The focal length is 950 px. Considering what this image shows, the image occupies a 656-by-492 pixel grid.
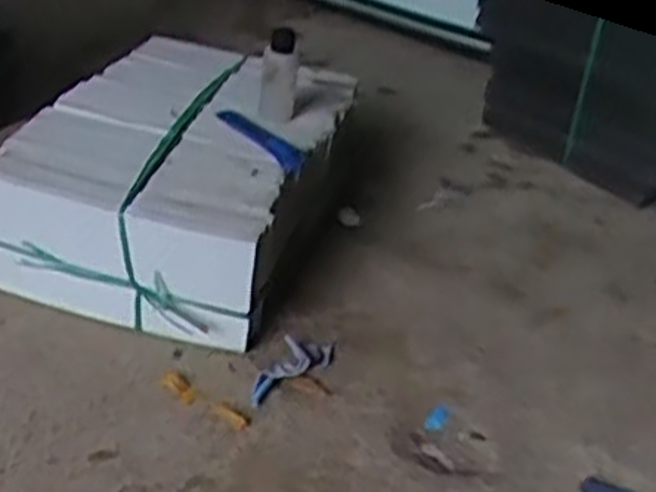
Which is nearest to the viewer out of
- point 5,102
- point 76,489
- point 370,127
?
point 76,489

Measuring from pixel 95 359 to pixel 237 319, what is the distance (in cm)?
13.4

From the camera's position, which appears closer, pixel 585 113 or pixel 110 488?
pixel 110 488

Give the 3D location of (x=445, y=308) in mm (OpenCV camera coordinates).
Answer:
(117, 62, 960)

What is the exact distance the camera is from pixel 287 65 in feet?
3.36

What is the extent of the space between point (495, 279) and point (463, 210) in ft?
0.43

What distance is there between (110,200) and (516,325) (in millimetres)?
429

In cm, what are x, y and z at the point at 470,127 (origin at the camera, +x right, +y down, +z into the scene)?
(23.5, -19.5, 158.9)

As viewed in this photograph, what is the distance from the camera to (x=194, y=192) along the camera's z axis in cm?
87.7

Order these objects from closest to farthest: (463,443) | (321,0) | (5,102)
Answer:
(463,443) < (5,102) < (321,0)

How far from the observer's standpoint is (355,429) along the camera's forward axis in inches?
32.88

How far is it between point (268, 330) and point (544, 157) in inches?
26.75

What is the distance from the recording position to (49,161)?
891 millimetres

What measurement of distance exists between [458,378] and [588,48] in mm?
545

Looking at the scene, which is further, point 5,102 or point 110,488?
point 5,102

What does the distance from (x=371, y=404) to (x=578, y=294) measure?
306mm

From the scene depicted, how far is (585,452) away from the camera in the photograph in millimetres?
850

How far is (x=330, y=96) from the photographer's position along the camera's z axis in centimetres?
109.1

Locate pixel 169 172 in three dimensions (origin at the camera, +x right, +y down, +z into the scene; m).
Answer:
(-0.152, -0.071, 0.904)

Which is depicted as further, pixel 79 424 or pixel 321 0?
pixel 321 0

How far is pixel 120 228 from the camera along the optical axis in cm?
84.1

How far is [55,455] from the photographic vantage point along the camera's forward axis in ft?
2.48

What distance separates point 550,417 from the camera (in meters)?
0.88
